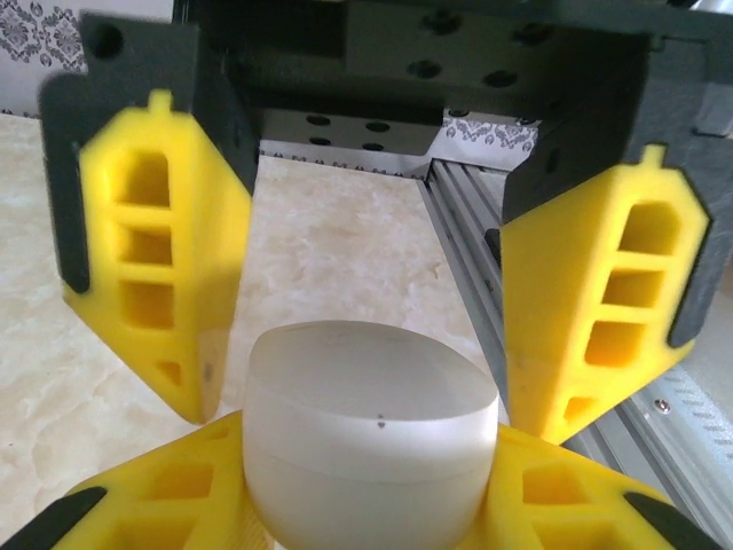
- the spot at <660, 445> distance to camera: 0.288 meters
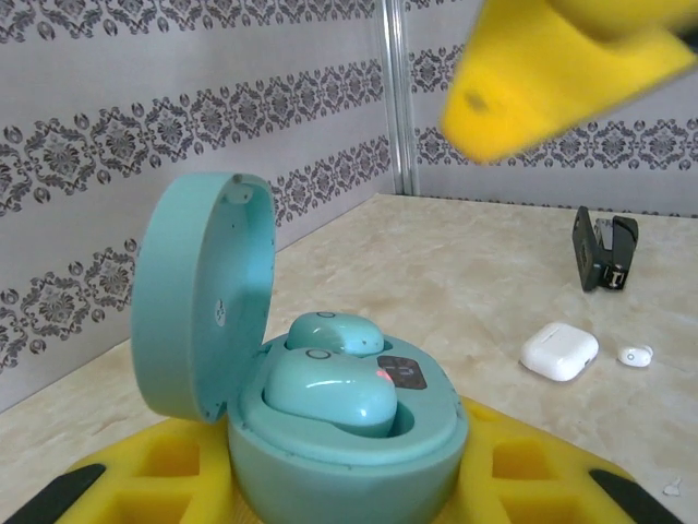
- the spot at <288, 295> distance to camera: 0.517 meters
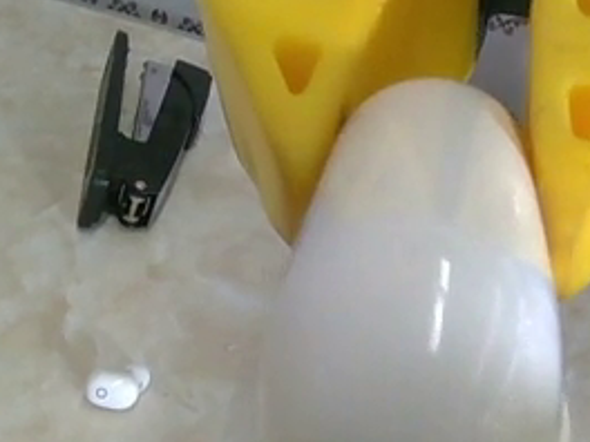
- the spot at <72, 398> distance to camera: 0.367 meters
